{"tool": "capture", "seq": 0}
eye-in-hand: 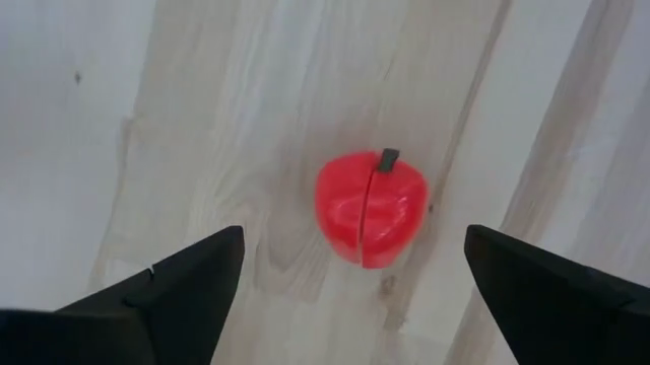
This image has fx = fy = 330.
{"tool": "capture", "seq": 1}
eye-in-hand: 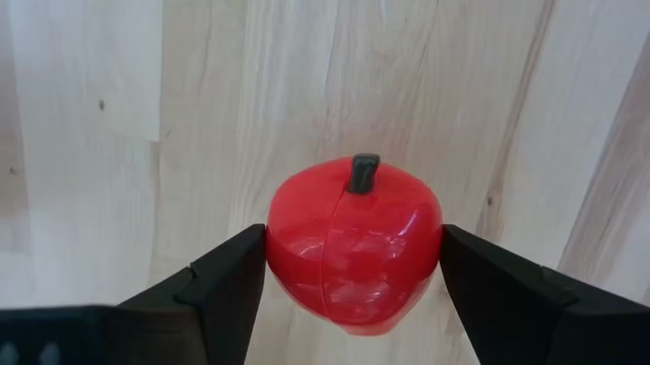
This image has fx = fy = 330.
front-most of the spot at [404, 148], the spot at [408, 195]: The spot at [408, 195]
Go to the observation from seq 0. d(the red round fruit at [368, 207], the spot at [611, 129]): 6 inches
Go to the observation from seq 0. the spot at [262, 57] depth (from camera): 7 inches
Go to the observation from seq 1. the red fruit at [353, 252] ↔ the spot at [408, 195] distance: 1 inch
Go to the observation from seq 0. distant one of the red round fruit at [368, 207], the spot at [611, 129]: The spot at [611, 129]
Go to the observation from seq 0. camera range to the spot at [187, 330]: 3 inches
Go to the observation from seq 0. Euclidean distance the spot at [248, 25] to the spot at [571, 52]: 7 inches
